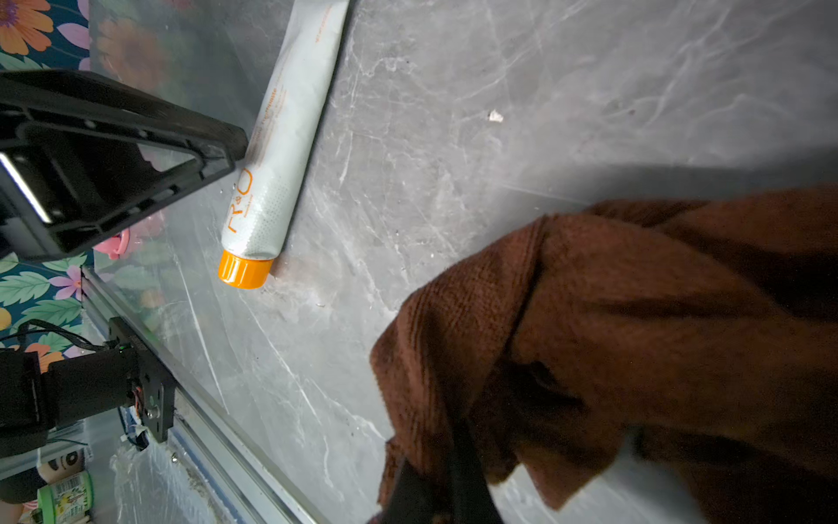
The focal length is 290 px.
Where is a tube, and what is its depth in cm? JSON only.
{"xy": [281, 150], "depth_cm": 16.8}
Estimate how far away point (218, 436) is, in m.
0.26
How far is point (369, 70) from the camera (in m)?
0.15
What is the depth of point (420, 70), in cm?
13.5
